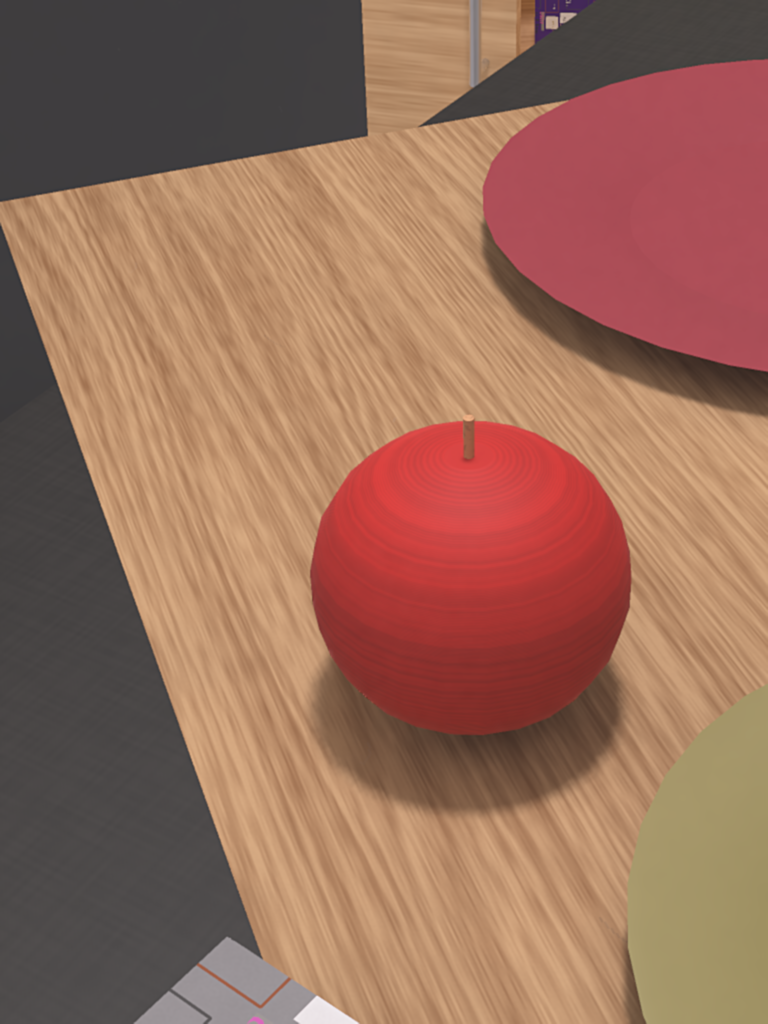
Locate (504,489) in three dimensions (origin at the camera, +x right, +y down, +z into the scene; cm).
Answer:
(2.6, -0.5, 36.5)

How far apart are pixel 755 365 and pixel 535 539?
168 mm

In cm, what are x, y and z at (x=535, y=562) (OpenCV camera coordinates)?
(3.3, 1.1, 35.9)

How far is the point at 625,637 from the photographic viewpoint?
42.7 cm

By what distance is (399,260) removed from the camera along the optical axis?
0.596 meters

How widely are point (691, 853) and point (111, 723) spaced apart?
14.6cm

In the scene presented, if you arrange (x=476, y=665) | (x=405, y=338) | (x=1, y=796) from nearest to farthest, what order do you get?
(x=476, y=665) < (x=1, y=796) < (x=405, y=338)

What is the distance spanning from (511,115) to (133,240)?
0.584 feet

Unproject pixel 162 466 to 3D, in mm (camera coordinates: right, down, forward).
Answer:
(-66, -14, 497)

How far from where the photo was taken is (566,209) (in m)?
0.599

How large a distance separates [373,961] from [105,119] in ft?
1.983

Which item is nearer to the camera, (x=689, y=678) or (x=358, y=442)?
(x=689, y=678)

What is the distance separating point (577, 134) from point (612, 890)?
367 millimetres

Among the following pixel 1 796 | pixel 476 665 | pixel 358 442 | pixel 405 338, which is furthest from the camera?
pixel 405 338

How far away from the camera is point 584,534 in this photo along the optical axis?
0.367m

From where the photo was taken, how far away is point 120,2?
0.839m

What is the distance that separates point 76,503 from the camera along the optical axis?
0.484 metres

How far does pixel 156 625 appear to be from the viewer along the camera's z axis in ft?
1.438

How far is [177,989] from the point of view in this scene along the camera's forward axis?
323 mm

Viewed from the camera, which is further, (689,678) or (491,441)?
(689,678)

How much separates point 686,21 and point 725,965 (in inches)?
21.71

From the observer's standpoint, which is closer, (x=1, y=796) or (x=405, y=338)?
(x=1, y=796)

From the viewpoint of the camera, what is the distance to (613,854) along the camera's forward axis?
369 millimetres
